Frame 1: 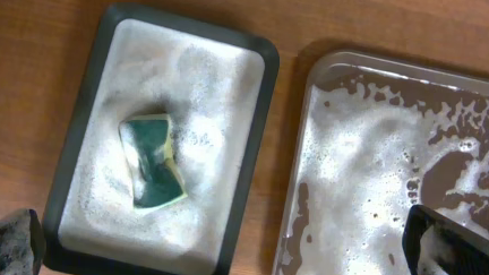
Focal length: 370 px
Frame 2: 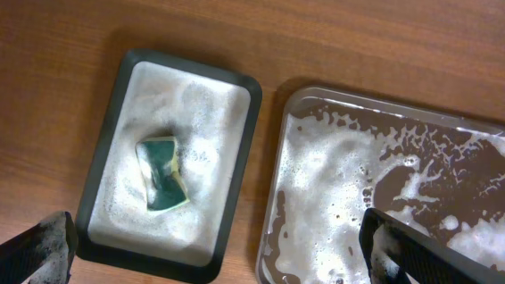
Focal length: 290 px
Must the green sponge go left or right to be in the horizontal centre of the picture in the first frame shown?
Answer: Right
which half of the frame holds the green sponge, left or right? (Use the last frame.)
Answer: Left
